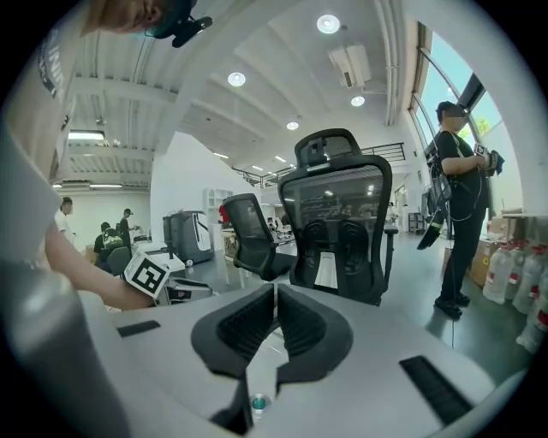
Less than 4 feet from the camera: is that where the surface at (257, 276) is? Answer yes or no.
no
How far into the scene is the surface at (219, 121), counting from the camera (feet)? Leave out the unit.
14.2
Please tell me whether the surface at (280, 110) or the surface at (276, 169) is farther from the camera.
surface at (276, 169)
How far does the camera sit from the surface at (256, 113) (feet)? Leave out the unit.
15.0
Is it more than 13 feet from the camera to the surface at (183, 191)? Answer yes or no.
no
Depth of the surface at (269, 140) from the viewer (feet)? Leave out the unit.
20.4
